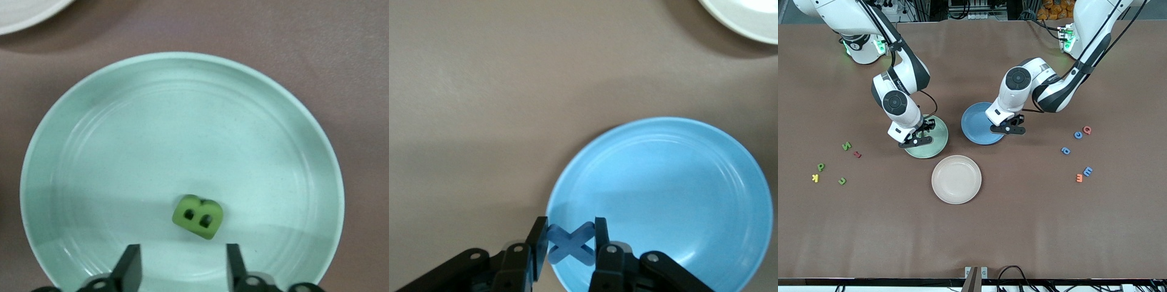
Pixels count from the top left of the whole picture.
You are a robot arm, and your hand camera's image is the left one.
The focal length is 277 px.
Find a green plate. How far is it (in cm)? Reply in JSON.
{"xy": [114, 126], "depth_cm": 17.6}
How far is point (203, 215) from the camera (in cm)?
18.7
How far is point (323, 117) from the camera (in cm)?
17.8
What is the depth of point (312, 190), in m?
0.175
